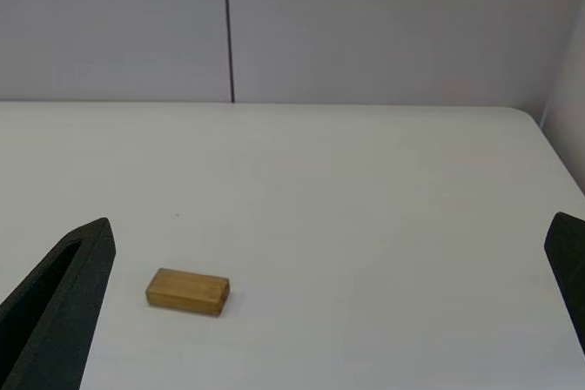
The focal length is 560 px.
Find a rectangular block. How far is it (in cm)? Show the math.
Position in the image: (180, 290)
Endpoints: (149, 285), (226, 297)
Apparent size = sqrt((226 - 149)**2 + (297 - 285)**2) = 78 px
Actual size ~ 5.9 cm
Distance from the camera = focal length * actual size / apparent size = 560 * 5.9 / 78 = 42.4 cm
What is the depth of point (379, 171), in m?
0.57
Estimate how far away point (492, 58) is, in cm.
65.0
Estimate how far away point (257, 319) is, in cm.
40.4
